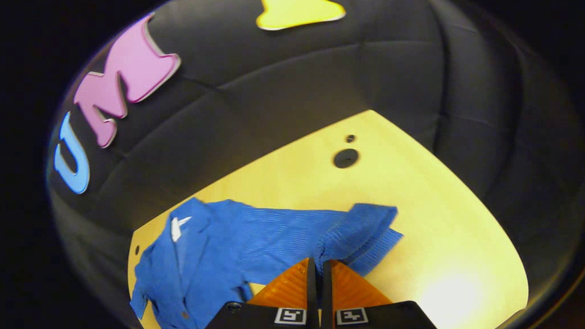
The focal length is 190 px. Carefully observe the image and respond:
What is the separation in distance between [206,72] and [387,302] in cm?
42.8

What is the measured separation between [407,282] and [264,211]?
10.27 inches

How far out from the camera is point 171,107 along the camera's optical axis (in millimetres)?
314

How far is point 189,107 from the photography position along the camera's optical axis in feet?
1.083

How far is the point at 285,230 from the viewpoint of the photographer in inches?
10.55

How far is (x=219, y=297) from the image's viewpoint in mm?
203

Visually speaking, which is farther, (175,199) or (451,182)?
(175,199)

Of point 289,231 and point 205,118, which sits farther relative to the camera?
point 205,118

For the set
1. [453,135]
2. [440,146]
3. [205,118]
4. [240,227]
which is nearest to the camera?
[240,227]

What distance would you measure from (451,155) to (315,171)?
54.3 centimetres

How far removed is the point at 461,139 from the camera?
397 millimetres

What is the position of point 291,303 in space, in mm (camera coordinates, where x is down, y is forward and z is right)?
(77, 65, -3)

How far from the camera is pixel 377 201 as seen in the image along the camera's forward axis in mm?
242

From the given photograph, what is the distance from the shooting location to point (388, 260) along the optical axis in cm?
16.8

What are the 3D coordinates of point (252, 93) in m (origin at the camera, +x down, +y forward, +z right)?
(-0.169, 0.347, -0.086)

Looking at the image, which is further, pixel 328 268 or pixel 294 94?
pixel 294 94

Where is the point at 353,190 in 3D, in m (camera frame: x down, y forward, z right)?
(0.046, 0.277, 0.098)

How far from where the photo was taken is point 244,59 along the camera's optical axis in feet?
0.945

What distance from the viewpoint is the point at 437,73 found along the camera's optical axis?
0.341m

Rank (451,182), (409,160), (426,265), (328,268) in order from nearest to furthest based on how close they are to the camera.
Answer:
(328,268), (426,265), (451,182), (409,160)

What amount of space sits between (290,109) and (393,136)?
0.234m

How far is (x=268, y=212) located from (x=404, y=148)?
0.285 meters

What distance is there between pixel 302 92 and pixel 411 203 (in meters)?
0.324
